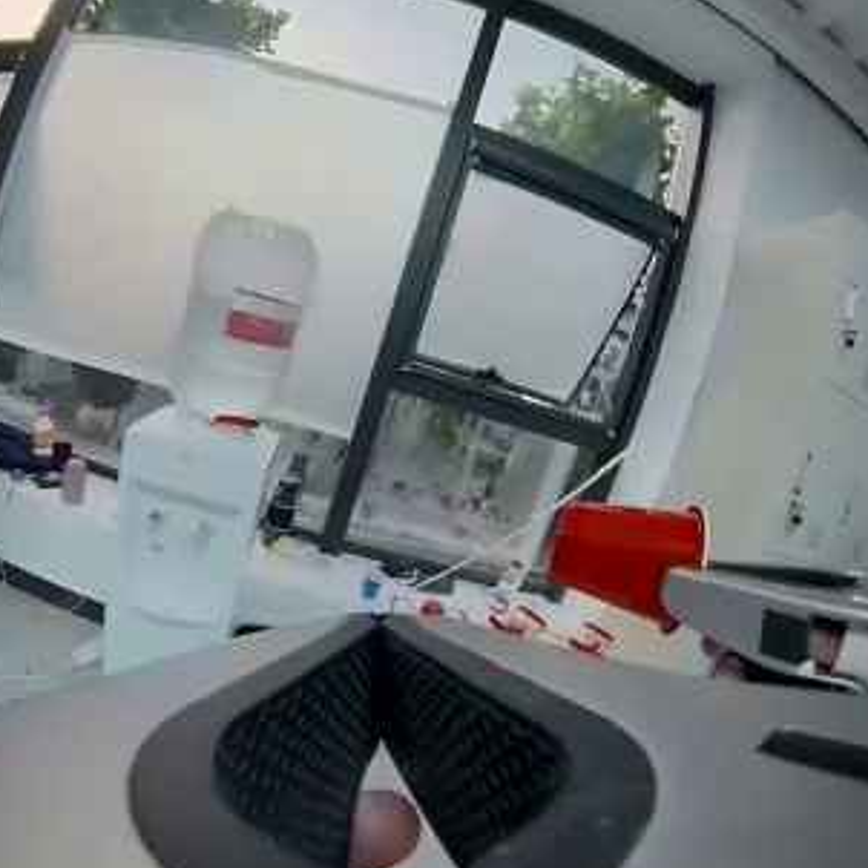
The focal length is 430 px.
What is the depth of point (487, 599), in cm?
149.2
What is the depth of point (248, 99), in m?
1.32
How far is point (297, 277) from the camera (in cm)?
86.9
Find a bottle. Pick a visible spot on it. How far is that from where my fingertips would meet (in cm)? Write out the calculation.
Where the fingertips would meet: at (421, 602), depth ~ 11.0 cm
Bottle: at (257, 268), depth ~ 81.5 cm
Ahead = object depth - fingertip depth = 81.5 - 11.0 = 70.5 cm
Right of the fingertips ~ -27.3 cm
Down from the fingertips ~ -31.8 cm
Distance = sqrt(ahead**2 + right**2 + down**2) = sqrt(70.5**2 + (-27.3)**2 + (-31.8)**2) = 82.0 cm
